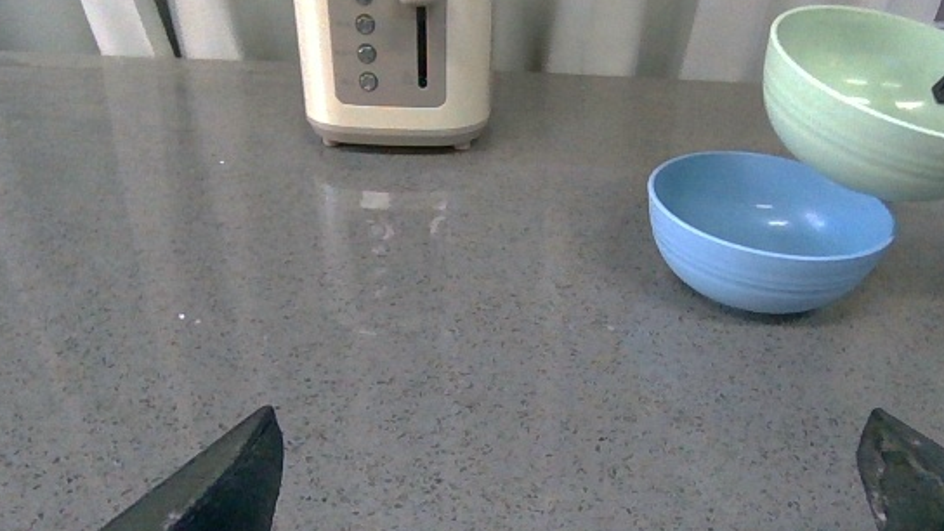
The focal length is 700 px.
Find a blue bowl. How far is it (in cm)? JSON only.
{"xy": [755, 229], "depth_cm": 44.1}
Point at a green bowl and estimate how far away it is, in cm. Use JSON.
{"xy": [849, 77], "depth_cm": 39.1}
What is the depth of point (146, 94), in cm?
67.6
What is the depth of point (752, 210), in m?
0.45
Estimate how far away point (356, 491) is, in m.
0.27
